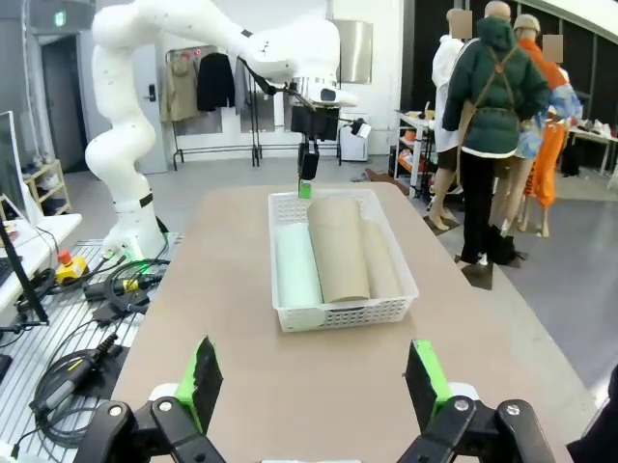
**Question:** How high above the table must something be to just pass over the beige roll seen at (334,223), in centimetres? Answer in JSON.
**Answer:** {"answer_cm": 17.1}

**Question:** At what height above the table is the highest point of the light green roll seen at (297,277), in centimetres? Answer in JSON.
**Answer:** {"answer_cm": 11.8}

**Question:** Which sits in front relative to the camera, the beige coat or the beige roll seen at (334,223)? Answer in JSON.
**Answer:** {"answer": "beige roll"}

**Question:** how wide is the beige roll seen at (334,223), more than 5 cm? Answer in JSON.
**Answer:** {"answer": true}

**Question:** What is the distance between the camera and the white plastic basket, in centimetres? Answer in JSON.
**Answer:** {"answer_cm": 67.1}

